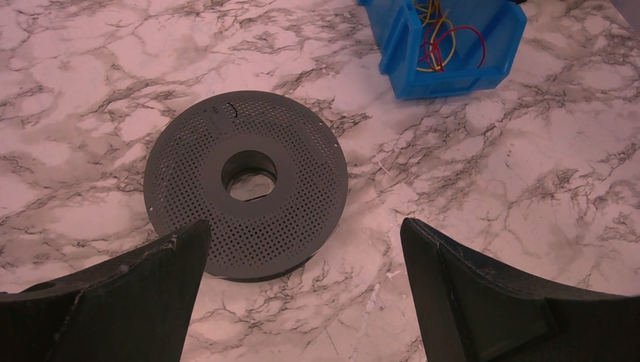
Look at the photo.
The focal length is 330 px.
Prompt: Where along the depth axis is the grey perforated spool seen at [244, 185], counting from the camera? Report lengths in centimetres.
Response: 39.0

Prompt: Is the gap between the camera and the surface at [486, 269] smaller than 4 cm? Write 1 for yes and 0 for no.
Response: 0

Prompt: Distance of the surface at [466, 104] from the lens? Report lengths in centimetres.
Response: 47.8

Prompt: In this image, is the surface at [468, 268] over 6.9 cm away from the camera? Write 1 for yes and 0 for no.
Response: 1

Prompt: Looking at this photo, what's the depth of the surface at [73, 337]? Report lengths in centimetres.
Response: 6.6

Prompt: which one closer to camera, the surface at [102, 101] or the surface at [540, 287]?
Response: surface at [540, 287]

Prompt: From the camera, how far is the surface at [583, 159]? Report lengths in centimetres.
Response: 47.2

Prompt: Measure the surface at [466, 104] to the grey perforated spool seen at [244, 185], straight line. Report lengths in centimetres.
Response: 33.7

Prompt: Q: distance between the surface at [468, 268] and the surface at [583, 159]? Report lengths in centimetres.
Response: 51.7

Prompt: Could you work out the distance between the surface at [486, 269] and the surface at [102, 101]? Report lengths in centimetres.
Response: 46.9

